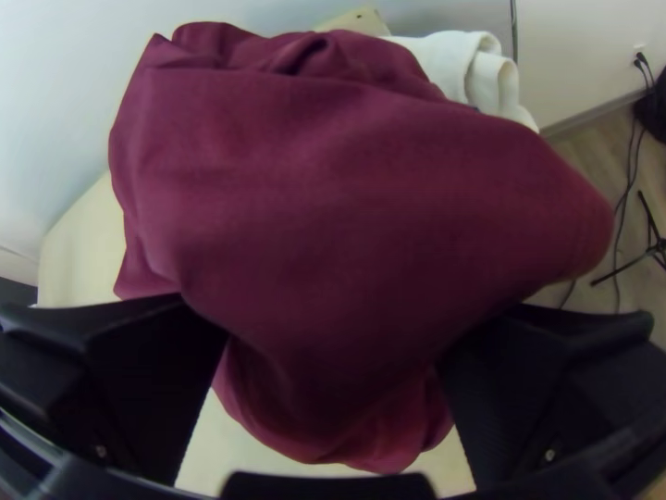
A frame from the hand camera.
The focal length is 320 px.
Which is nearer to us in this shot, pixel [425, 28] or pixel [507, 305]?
pixel [507, 305]
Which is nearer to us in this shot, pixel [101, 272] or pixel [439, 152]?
pixel [439, 152]
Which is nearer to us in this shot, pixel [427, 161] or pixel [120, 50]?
pixel [427, 161]
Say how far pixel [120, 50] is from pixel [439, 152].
0.564 m
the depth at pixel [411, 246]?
0.060 m
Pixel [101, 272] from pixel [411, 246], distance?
0.612 m
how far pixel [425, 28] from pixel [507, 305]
0.581 m
